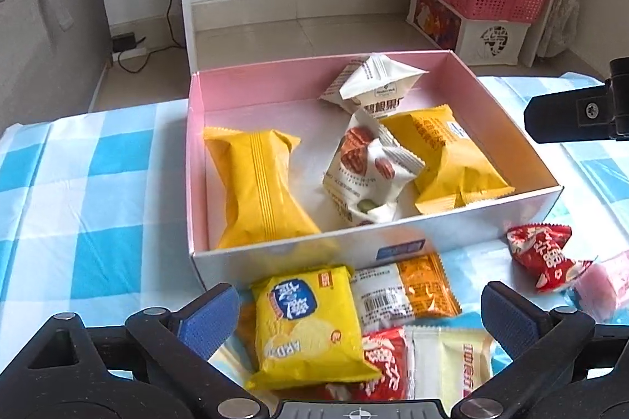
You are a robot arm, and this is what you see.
Q1. Suppose the red candy near <544, 254> gets nudged to the left in the picture; would it end up more centred?
A1. yes

Q2. In a top-to-bottom list of what's in the photo, would the pink packet near <622, 282> be placed ahead of the red packet near <388, 365>?
A2. yes

Q3. Suppose a tracker confused the two and placed the pink packet near <622, 282> at the white-orange packet near <405, 293>'s location. In the image, is its error toward the right or left?
A3. left

Q4. With x increasing toward the image's left edge, which of the red candy near <544, 254> or the red packet near <388, 365> has the smaller x?
A4. the red candy

Q5. If you spun the picture half a turn, which of the white-orange packet near <405, 293> or the red packet near <388, 365> would sit lower in the frame?
A5. the white-orange packet

